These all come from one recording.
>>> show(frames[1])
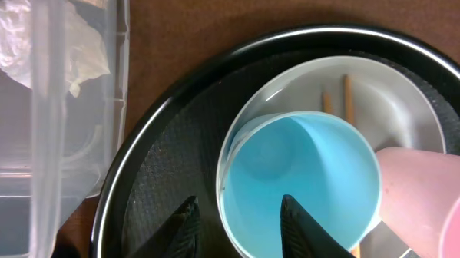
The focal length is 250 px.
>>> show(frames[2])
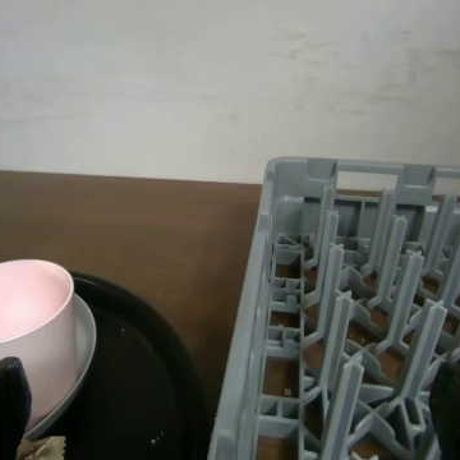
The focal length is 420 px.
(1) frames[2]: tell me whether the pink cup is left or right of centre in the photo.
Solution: Left.
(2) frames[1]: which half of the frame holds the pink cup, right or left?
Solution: Right.
